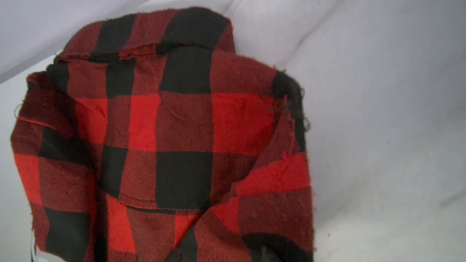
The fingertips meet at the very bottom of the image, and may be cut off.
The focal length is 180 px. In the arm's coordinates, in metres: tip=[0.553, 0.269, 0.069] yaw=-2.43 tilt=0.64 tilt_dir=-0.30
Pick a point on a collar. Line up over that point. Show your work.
Collar: at (159, 38)
Going straight down, the gripper lands at: (238, 231)
Error right in the image: about -0.042 m
Error up in the image: about 0.122 m
Image right, in the arm's axes = (cos(yaw), sin(yaw)) = (cos(-2.43), sin(-2.43)) = (-0.757, -0.653)
Image up, in the arm's axes = (-sin(yaw), cos(yaw)) = (0.653, -0.757)
Move = error right * image right + error up * image up = -0.042 * (-0.757, -0.653) + 0.122 * (0.653, -0.757) = (0.111, -0.065) m
Target = tip + move = (0.553, 0.269) + (0.111, -0.065) = (0.664, 0.204) m
Length of the move = sqrt(0.111^2 + (-0.065)^2) = 0.129 m
Lined up already (within 0.02 m)? 0.129 >= 0.02, so no
